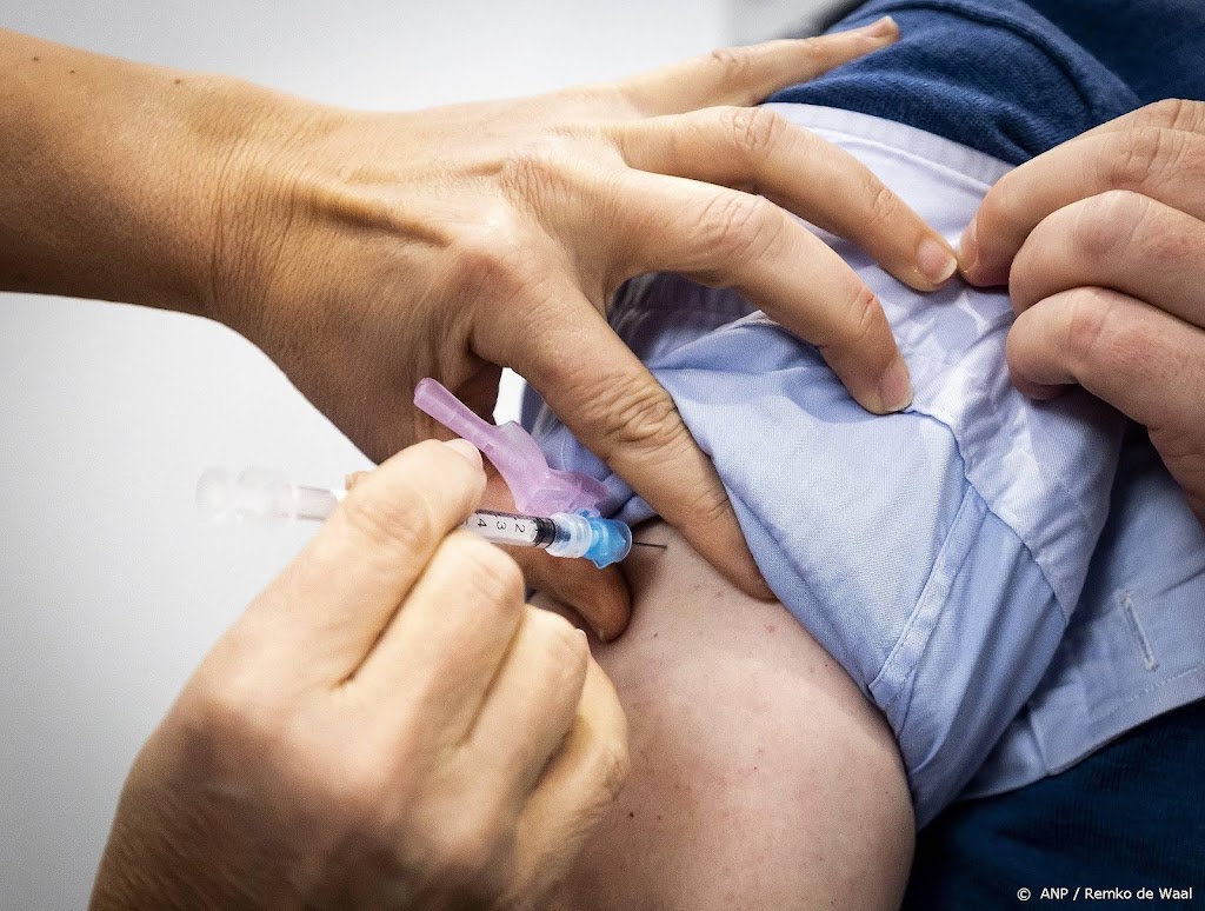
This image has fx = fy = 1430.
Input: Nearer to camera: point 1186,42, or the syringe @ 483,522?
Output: the syringe @ 483,522
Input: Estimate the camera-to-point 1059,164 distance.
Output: approximately 37.5 cm
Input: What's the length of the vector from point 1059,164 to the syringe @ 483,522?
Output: approximately 17.7 cm
